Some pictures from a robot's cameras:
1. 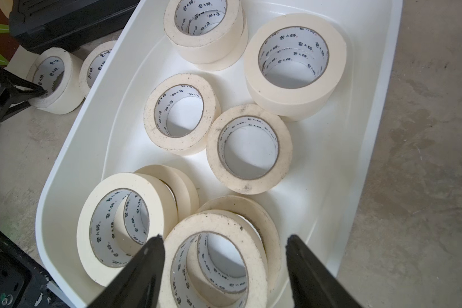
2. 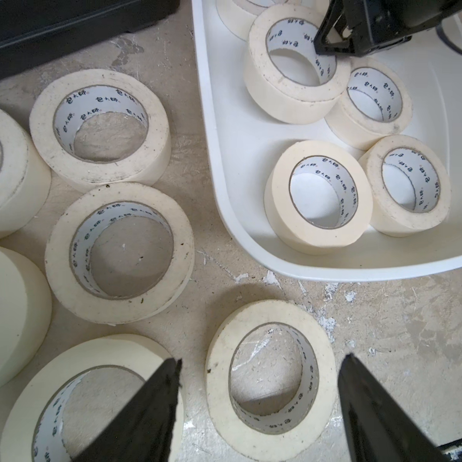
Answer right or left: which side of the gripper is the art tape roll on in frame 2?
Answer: left
